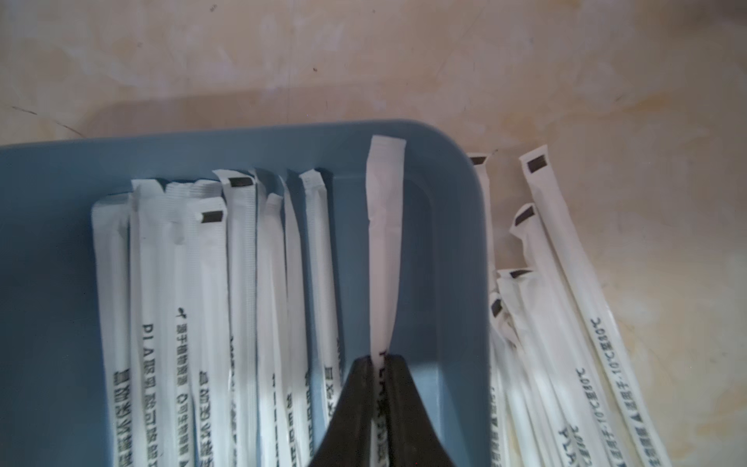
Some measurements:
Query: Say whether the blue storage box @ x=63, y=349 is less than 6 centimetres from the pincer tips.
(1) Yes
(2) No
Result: (2)
